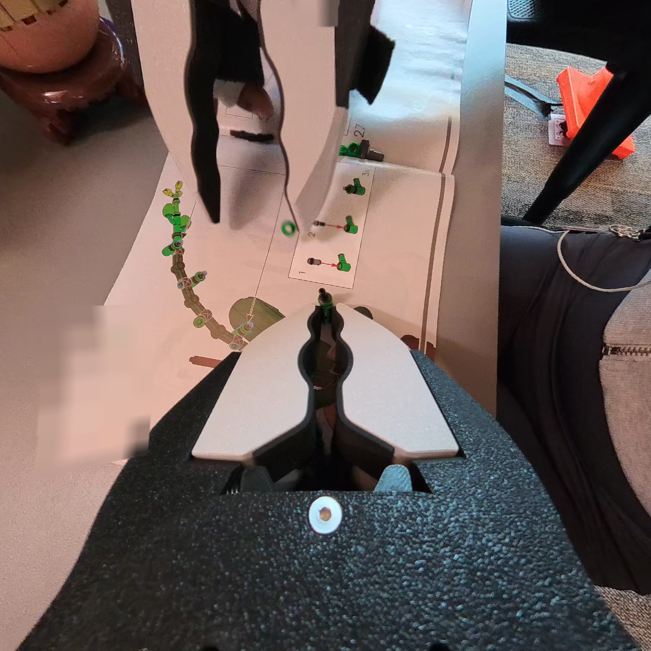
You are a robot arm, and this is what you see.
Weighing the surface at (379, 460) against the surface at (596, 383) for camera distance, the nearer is the surface at (379, 460).
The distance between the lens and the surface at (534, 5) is 222 mm.
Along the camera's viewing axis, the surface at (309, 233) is 161 mm out.
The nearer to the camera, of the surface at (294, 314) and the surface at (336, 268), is the surface at (294, 314).
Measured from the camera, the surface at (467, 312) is 148 mm away.
